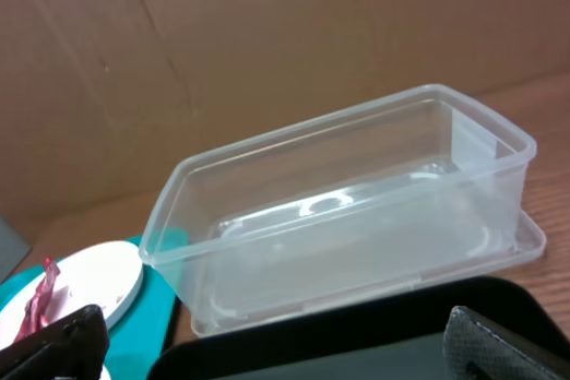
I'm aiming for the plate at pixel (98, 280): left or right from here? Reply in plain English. Relative to my fingers, the plate at pixel (98, 280) is on my left.
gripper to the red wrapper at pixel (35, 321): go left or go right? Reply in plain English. Relative to the gripper, the red wrapper at pixel (35, 321) is on the left.
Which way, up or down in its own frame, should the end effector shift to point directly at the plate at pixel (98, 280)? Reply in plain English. In the gripper's own frame, pointing straight at the plate at pixel (98, 280) requires the gripper to move down.
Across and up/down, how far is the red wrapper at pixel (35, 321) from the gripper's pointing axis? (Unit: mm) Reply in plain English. The sideways and vertical offset from the gripper's axis to the red wrapper at pixel (35, 321) is 262 millimeters left and 213 millimeters down.
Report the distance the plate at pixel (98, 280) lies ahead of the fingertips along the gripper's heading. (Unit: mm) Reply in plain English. Counting only the direction the gripper points, the plate at pixel (98, 280) is ahead of the jaw tips by 292 millimeters.
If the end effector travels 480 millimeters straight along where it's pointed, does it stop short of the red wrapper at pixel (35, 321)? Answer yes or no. No.
